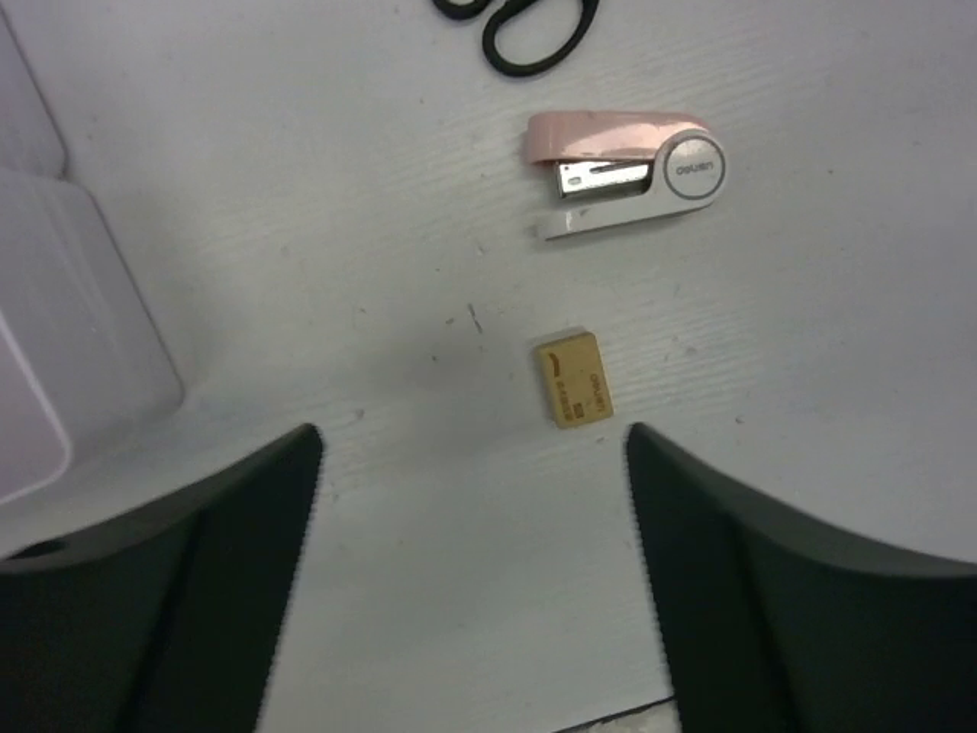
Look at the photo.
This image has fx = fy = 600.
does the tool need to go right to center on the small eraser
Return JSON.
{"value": true}
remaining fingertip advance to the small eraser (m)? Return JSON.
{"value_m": 0.067}
